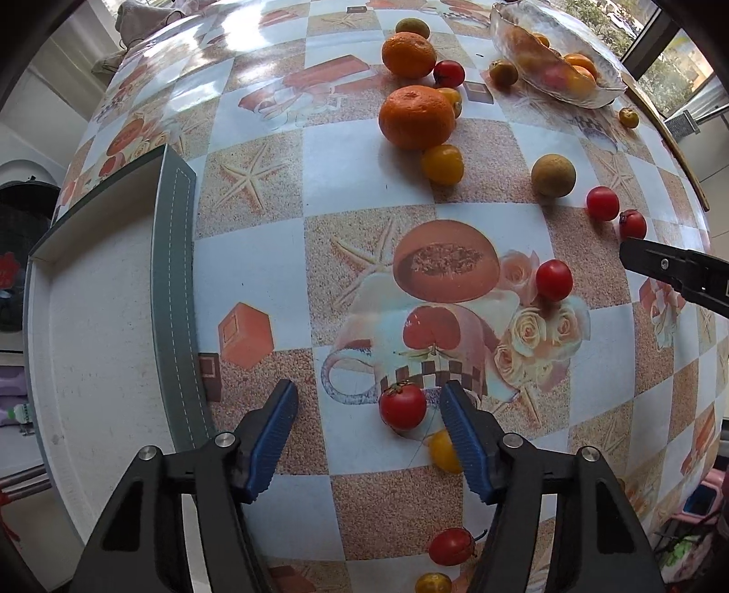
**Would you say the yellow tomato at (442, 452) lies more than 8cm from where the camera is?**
yes

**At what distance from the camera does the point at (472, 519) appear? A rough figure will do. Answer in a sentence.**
The point at (472, 519) has a depth from the camera of 11cm.

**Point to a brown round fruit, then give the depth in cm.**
(552, 176), 11cm

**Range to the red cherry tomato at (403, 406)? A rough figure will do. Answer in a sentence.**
The camera sees the red cherry tomato at (403, 406) at a depth of 11cm.

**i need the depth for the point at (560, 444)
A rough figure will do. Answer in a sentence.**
By my estimate, the point at (560, 444) is 12cm from the camera.

